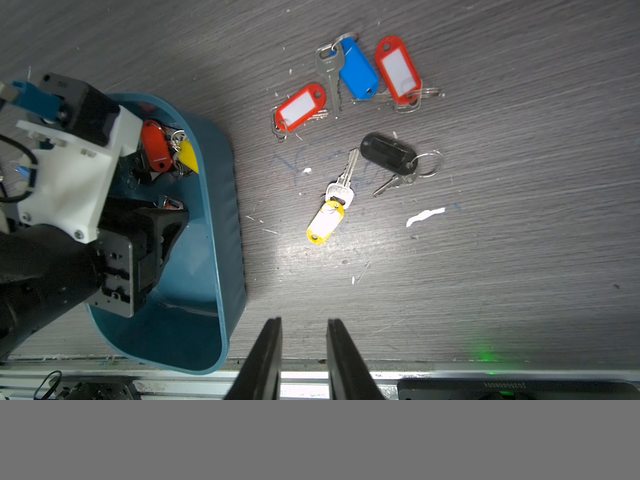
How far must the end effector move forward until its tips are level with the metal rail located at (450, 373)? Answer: 7.1 centimetres
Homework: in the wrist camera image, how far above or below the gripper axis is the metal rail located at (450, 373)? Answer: down: 16.4 centimetres
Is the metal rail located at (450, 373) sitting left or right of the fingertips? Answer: right
